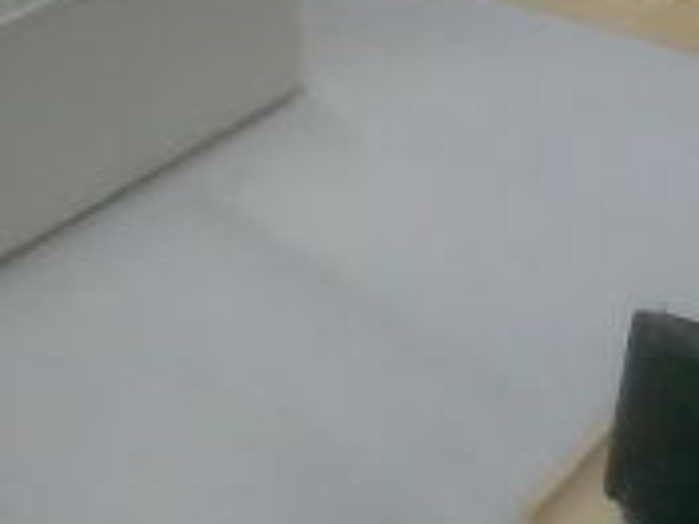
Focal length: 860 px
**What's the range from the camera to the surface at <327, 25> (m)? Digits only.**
0.461

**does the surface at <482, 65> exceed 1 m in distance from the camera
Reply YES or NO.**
NO.

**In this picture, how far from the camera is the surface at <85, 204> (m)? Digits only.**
0.348

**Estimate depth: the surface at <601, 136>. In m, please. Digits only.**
0.367

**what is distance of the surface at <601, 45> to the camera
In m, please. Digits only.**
0.420

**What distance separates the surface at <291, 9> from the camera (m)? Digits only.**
0.380

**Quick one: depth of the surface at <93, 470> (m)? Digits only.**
0.257

